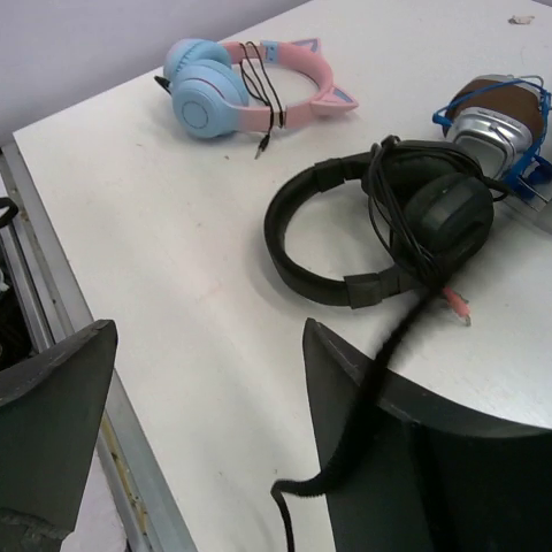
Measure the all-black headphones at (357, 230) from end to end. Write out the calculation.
Physical span ≈ 18.7 cm
Edge pixels: (272, 262), (492, 180)
Span in the image = √((492 − 272)² + (262 − 180)²) = 235 px
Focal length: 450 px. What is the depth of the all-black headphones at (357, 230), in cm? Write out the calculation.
Distance from the camera = focal length × physical span ÷ span in the image = 450 × 18.7 ÷ 235 = 35.8 cm
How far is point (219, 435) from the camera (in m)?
0.33
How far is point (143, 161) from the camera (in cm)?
53.8
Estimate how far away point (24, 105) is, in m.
0.64
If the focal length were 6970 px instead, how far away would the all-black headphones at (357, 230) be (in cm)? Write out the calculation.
Distance from the camera = focal length × physical span ÷ span in the image = 6970 × 18.7 ÷ 235 = 554.6 cm
